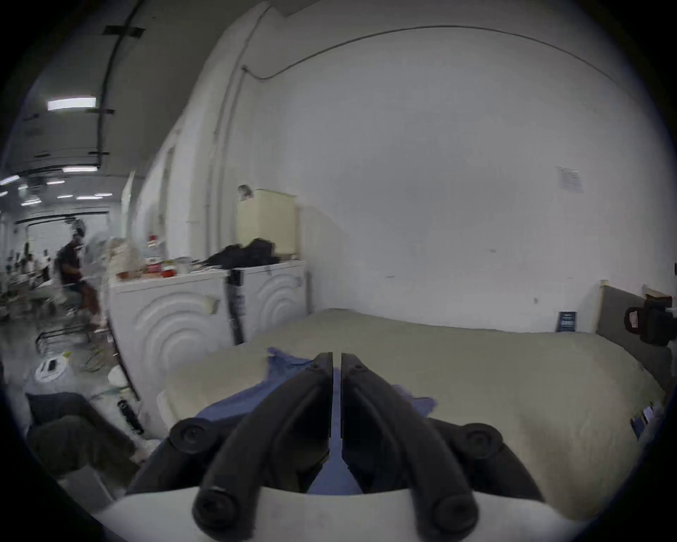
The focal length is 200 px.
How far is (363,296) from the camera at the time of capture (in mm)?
1378

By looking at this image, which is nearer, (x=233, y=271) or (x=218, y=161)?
(x=233, y=271)

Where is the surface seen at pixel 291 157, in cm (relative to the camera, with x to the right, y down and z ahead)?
(-41.4, -100.0, 153.3)

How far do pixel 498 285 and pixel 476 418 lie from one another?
0.880 metres

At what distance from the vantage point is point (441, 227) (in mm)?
1080

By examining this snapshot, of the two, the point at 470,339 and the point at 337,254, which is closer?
the point at 470,339

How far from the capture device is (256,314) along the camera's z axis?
1026 millimetres

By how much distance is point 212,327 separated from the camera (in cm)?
78.5

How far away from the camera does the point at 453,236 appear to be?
1.052 metres

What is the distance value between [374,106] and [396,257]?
3.772ft

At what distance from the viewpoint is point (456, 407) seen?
1.382ft

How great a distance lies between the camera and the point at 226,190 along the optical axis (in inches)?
63.48

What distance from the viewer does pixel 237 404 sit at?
0.446 m

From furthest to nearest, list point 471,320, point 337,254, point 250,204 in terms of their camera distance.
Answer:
point 337,254, point 250,204, point 471,320

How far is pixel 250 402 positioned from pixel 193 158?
1910 millimetres

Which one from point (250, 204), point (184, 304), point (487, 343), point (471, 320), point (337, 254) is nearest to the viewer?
point (184, 304)

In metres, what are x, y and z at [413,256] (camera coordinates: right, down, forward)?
(0.460, -0.094, 1.186)

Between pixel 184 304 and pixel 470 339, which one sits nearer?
pixel 184 304

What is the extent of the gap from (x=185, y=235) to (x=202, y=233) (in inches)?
6.27

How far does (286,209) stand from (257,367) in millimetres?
1096

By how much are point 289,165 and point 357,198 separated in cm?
73.6

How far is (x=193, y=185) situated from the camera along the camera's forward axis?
1347 mm

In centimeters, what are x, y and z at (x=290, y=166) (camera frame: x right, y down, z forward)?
(-41.9, -90.9, 154.8)
